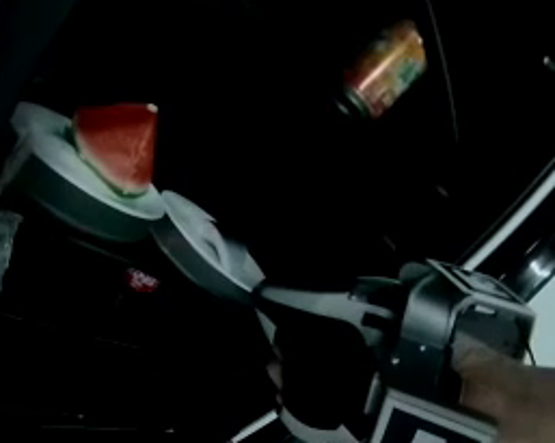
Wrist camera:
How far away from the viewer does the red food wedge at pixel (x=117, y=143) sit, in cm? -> Estimated at 22.5 centimeters.
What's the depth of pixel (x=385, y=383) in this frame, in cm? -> Somewhere near 14.2 centimeters.
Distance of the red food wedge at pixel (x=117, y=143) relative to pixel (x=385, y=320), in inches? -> They're about 8.6 inches apart.
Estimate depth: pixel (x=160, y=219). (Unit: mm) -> I'd say 255 millimeters.
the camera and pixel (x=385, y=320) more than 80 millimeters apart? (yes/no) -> Yes
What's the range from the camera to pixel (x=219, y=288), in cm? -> I'd estimate 25.6 centimeters.
